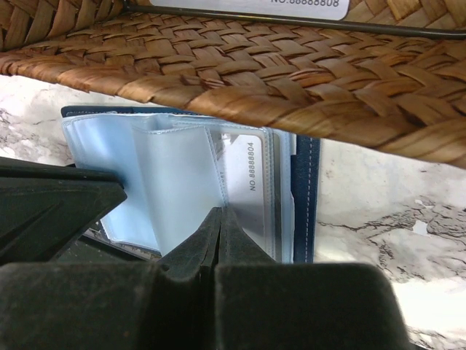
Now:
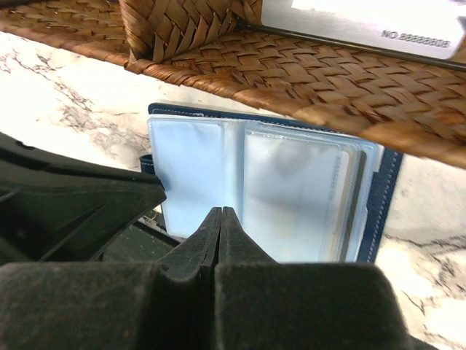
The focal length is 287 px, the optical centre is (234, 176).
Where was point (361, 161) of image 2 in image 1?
[275, 144]
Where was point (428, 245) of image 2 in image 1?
[362, 228]
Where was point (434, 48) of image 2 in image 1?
[326, 8]
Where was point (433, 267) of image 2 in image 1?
[371, 251]
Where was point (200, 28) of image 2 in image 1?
[62, 10]
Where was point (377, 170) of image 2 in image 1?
[295, 153]
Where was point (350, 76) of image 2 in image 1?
[222, 46]
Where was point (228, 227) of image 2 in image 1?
on the gripper
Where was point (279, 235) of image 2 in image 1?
hidden
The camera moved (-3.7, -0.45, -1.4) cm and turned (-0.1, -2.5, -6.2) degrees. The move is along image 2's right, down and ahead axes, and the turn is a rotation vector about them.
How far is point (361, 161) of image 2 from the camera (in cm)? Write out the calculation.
Same point in image 1: (275, 144)
Lens distortion: small
With the camera's turn undone = (275, 144) rotated by (0.1, 2.5, 6.2) degrees = (291, 149)
Shift in x = 291 − 361 = -70 px
Pixels from centre = 291 − 234 = 57 px
Depth = (focal length × move right − pixels from centre × move ahead) / shift = (287 × (-3.7) − 57 × (-1.4)) / (-70) = (-1061.9 − (-79.8)) / (-70) = -982.1 / (-70) = 14.0 cm
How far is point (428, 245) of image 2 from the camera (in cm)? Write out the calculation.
Same point in image 1: (362, 228)
Lens distortion: small
With the camera's turn undone = (362, 228) rotated by (0.1, 2.5, 6.2) degrees = (371, 243)
Shift in x = 371 − 428 = -57 px
Pixels from centre = 371 − 234 = 137 px
Depth = (focal length × move right − pixels from centre × move ahead) / shift = (287 × (-3.7) − 137 × (-1.4)) / (-57) = (-1061.9 − (-191.8)) / (-57) = -870.1 / (-57) = 15.3 cm
